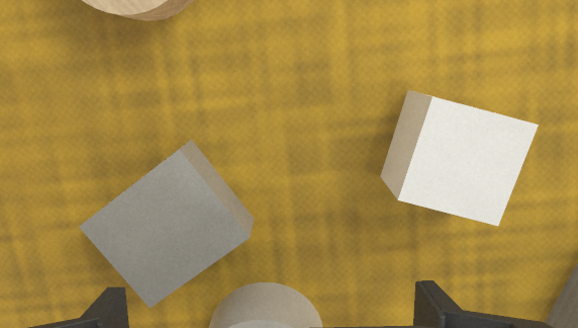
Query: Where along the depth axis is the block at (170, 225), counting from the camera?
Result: The camera is 16.7cm from the block at (170, 225).
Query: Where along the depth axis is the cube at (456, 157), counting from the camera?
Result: The camera is 15.1cm from the cube at (456, 157).
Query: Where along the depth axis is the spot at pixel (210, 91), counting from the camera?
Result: The camera is 17.9cm from the spot at pixel (210, 91).
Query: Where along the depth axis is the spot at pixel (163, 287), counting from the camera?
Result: The camera is 17.2cm from the spot at pixel (163, 287).
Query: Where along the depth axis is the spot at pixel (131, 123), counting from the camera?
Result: The camera is 18.1cm from the spot at pixel (131, 123).
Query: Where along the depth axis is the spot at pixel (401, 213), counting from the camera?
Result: The camera is 18.7cm from the spot at pixel (401, 213).
